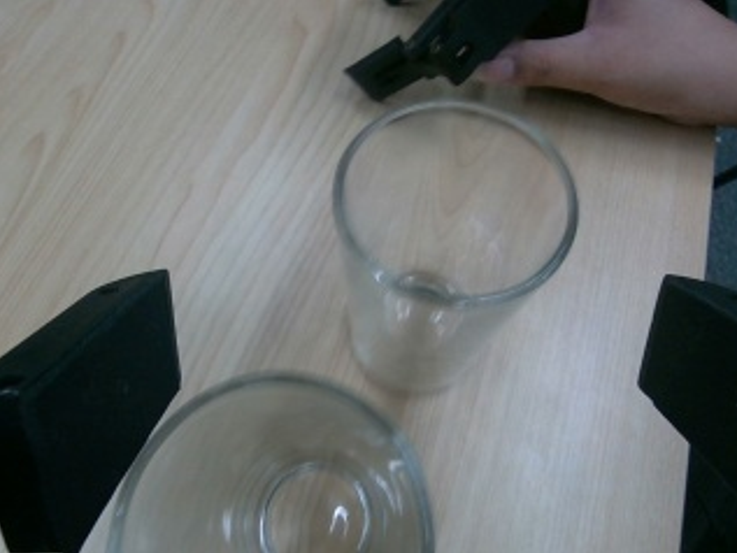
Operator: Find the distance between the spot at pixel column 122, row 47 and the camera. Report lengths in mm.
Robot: Around 302 mm.
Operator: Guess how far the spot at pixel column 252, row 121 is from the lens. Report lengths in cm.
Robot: Around 27.8 cm.
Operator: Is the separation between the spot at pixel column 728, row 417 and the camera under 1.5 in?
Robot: No.
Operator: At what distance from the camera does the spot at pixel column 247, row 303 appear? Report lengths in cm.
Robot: Around 23.4 cm.
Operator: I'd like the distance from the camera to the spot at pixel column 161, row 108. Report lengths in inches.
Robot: Around 11.1 in.
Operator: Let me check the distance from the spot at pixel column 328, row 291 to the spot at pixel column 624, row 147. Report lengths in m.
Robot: Around 0.179 m.
